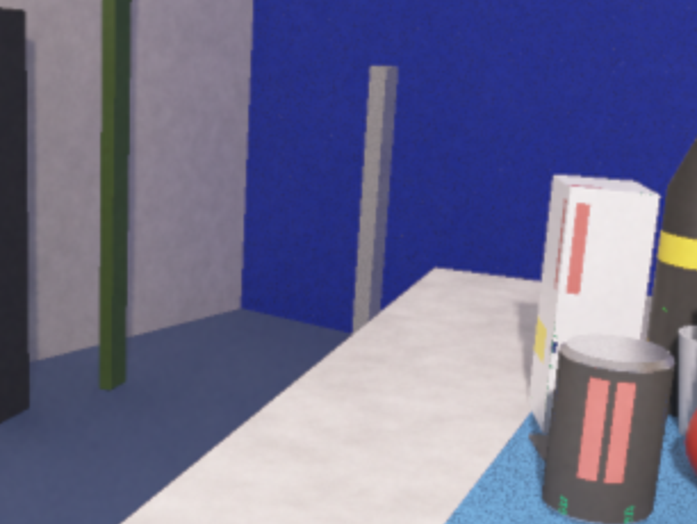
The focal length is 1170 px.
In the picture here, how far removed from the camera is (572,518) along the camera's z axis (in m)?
0.719

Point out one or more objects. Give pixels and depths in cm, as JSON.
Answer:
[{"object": "can", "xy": [607, 429], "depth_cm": 70.1}, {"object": "box", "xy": [591, 272], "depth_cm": 86.5}]

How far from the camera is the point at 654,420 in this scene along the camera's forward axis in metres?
0.706

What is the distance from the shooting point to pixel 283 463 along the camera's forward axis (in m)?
0.799

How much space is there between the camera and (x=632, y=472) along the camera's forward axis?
2.319ft

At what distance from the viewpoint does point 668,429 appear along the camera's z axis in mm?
918

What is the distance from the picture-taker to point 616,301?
870mm
